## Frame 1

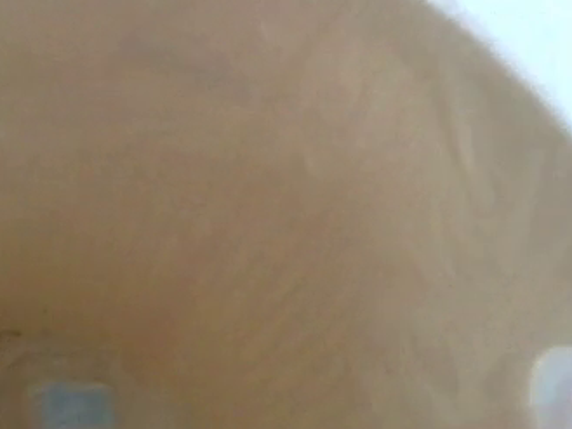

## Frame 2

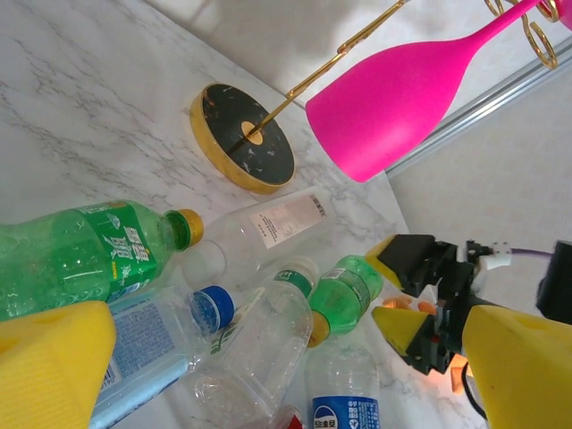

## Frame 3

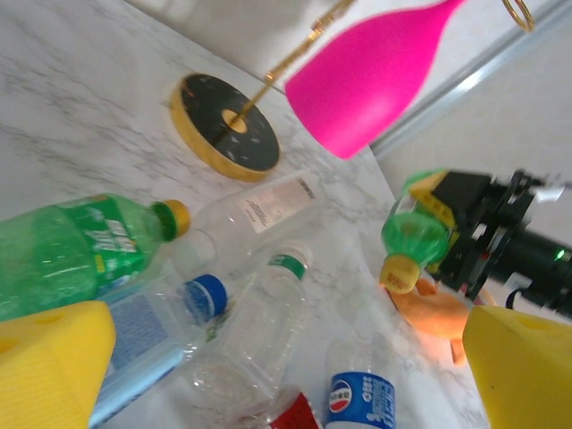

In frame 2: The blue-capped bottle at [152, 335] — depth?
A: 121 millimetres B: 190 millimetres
B
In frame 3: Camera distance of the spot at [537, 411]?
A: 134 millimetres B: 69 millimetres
B
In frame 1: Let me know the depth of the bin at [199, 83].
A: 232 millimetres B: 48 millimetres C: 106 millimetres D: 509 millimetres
A
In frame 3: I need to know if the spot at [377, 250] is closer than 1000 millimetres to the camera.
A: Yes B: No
A
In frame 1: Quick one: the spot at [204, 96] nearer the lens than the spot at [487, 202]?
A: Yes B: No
B
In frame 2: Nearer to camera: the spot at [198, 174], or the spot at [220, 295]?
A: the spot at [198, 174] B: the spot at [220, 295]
B
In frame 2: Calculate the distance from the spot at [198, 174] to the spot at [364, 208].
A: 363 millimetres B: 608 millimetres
A
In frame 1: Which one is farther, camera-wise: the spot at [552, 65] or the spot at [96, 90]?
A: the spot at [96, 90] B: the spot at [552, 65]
B
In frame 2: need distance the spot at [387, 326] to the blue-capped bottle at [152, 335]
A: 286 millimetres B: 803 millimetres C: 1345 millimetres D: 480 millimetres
A
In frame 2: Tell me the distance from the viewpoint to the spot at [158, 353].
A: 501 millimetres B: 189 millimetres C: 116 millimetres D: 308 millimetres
B
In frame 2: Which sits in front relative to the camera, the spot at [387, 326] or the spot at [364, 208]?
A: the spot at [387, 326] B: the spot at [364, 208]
A
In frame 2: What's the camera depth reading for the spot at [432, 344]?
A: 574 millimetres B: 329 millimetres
B
